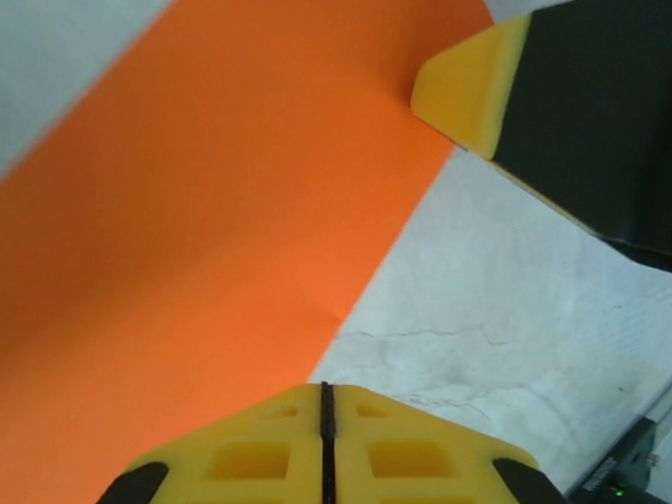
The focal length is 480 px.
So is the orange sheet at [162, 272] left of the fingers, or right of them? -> left
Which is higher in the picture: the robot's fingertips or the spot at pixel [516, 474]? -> the robot's fingertips
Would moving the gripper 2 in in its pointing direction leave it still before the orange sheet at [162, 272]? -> no
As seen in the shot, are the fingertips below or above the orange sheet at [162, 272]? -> below
